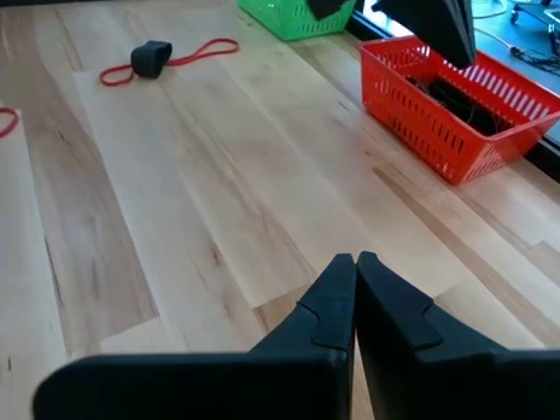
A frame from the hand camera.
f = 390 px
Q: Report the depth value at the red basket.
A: 28.2 cm
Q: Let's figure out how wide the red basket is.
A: 15.8 cm
